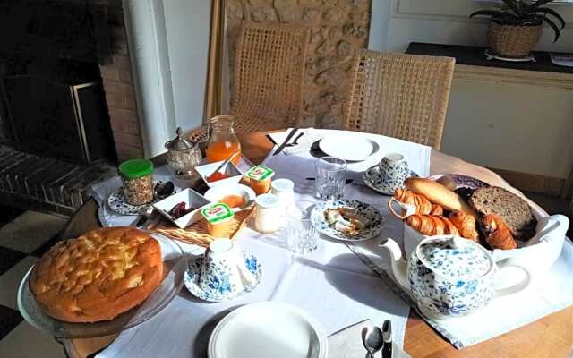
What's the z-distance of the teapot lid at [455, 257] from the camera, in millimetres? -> Estimated at 1226 millimetres.
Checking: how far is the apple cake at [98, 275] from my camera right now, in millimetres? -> It's about 1297 millimetres away.
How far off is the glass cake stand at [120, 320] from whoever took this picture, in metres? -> That's 1.264 metres.
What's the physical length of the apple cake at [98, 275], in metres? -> I'd say 0.234 metres.
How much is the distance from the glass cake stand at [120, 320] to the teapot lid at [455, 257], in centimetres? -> It comes to 57.8 centimetres.
